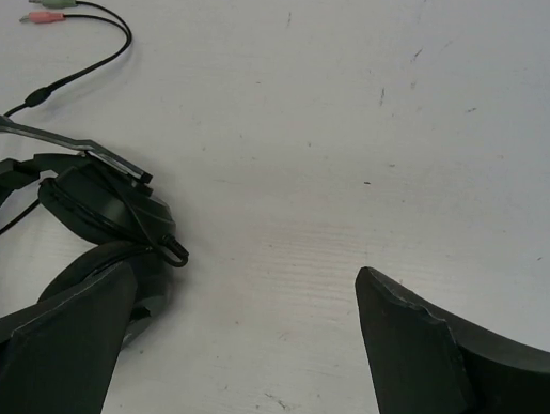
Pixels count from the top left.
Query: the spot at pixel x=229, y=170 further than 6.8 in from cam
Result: Yes.
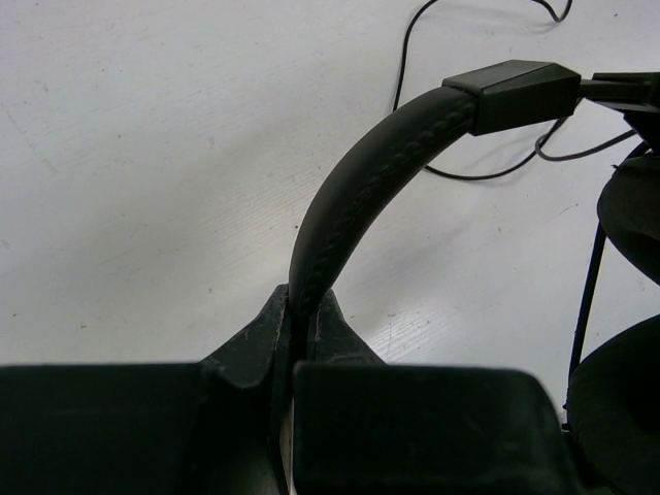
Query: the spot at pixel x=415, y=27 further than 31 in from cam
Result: No.
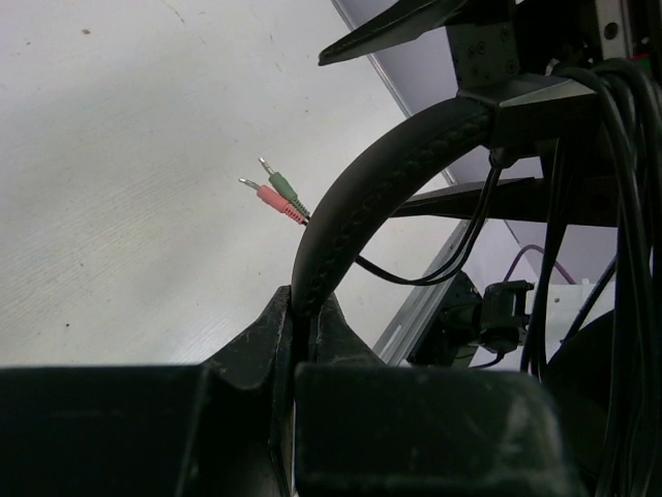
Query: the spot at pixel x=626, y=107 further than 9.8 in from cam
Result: No.
